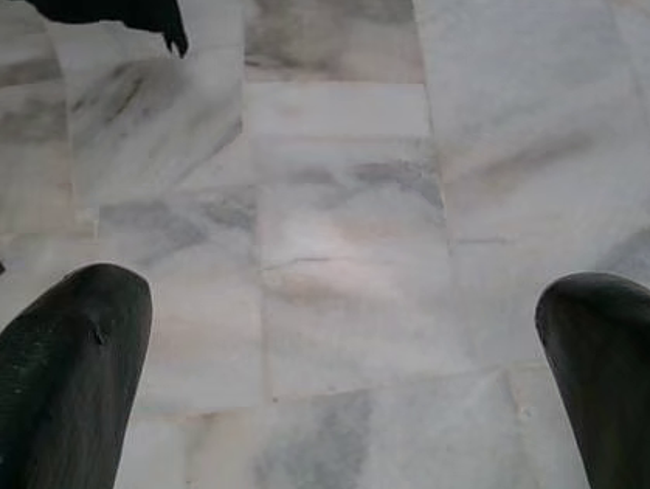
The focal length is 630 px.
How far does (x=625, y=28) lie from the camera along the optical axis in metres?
0.992

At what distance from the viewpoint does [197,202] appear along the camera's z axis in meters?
0.931

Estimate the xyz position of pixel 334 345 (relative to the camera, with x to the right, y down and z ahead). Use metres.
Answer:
(0.012, 0.133, 0.820)

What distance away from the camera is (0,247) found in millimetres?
930

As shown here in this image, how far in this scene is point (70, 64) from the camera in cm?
108.5

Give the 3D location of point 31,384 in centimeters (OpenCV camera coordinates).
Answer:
(-3.0, 1.4, 6.2)

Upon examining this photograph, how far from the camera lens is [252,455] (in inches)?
30.18

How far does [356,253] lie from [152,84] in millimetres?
464

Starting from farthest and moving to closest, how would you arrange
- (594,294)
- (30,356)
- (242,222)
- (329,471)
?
(242,222) > (329,471) > (594,294) > (30,356)

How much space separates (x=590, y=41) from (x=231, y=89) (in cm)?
56.6

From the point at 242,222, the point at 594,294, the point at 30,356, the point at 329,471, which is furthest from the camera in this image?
the point at 242,222

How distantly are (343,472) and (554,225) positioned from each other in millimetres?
434

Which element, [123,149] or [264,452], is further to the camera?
[123,149]

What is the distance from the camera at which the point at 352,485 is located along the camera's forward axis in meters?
0.743

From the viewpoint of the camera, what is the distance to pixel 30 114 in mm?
1044

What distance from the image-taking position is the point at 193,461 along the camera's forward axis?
0.768 m

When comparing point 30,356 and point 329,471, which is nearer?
point 30,356

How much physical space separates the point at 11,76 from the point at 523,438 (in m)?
1.006

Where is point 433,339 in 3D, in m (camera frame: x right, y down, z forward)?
(0.140, 0.123, 0.813)

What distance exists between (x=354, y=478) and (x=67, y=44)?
88.4 centimetres

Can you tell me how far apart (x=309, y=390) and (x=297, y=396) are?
0.018 metres

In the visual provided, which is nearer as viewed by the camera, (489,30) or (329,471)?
(329,471)

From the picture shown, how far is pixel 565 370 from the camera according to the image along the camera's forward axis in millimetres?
95
